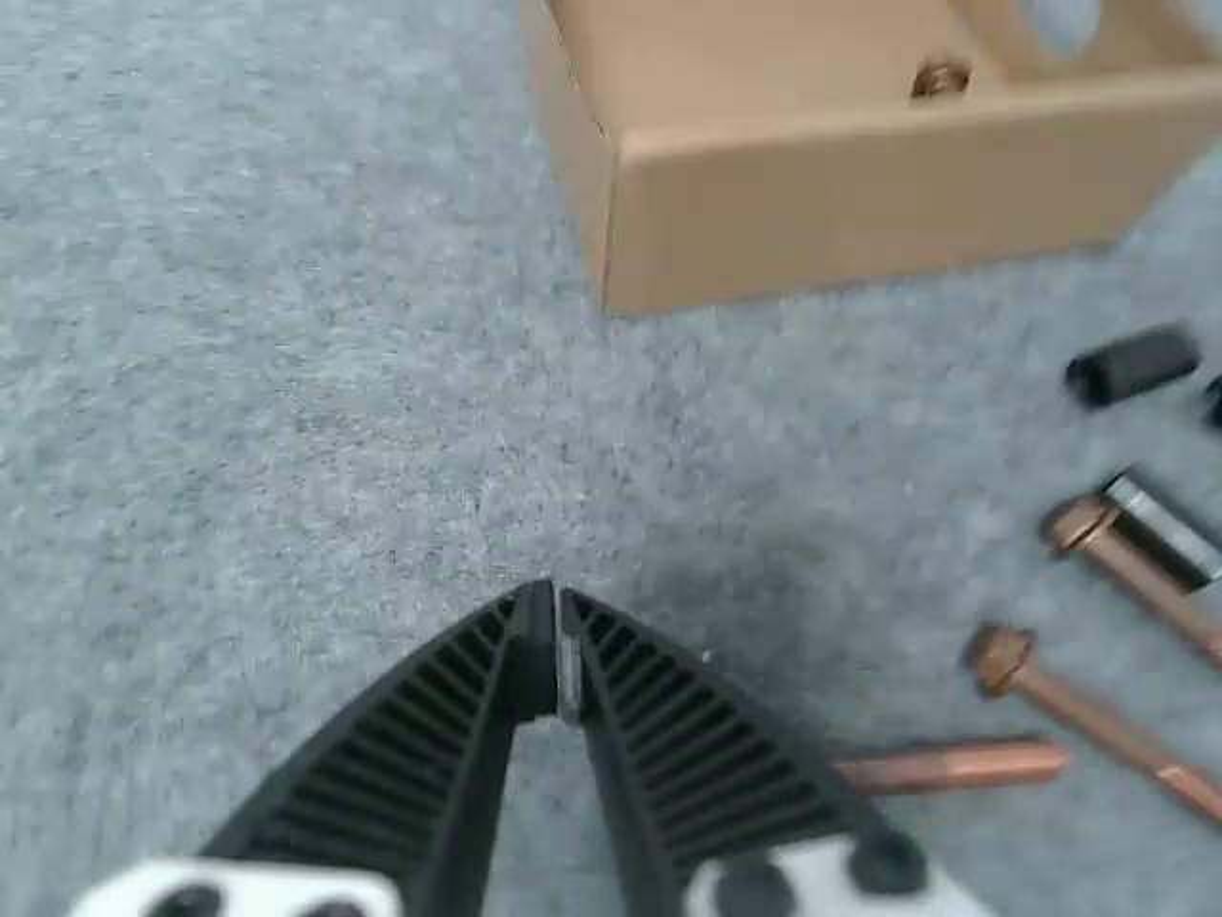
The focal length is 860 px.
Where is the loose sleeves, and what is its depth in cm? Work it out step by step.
Location: (1131, 367)
Endpoints: (1121, 339), (1141, 393)
Span in pixels = √((1141 − 1121)² + (393 − 339)²) = 58 px
Physical span ≈ 1.7 cm
Distance = focal length × physical span / span in pixels = 860 × 1.7 / 58 = 25.2 cm
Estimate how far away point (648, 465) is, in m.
0.245
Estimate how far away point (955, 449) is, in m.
0.255
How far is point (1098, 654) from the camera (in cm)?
22.6
